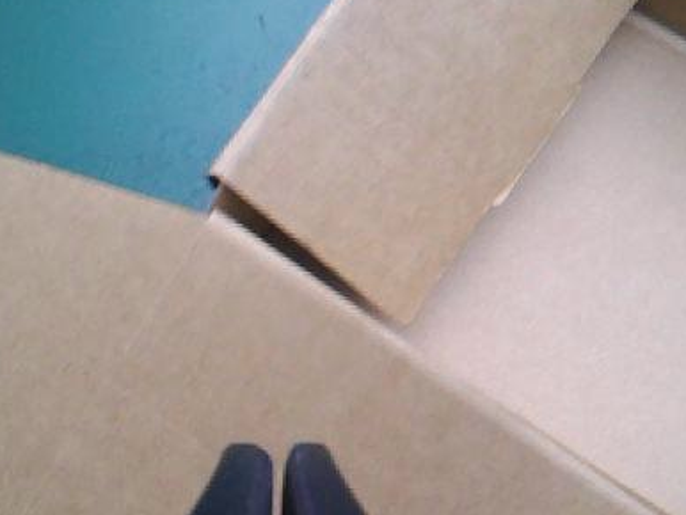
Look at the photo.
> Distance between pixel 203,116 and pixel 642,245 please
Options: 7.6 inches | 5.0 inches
7.6 inches
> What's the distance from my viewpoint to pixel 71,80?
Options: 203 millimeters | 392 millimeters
392 millimeters
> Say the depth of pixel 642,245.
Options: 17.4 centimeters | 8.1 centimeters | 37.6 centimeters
37.6 centimeters
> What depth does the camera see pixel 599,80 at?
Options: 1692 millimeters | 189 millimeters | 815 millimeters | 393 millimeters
393 millimeters
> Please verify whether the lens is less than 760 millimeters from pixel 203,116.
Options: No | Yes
Yes
